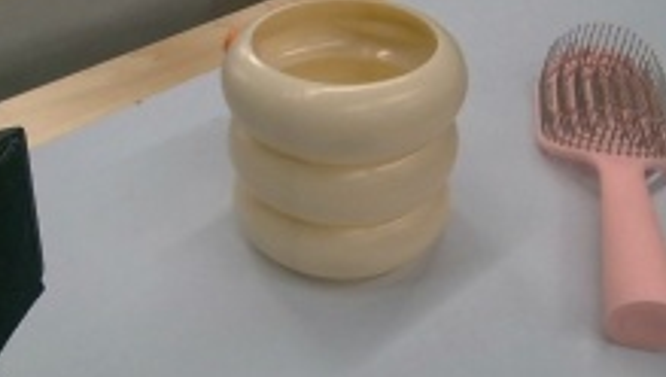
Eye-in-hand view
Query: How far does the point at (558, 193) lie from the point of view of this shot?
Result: The depth is 13.9 in.
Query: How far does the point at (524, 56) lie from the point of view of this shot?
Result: The depth is 18.3 in.
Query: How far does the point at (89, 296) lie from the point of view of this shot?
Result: The depth is 11.6 in.
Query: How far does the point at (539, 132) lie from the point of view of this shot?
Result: The depth is 15.1 in.
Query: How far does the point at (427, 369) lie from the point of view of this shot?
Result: The depth is 10.6 in.
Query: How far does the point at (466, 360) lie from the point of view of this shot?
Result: The depth is 10.8 in.
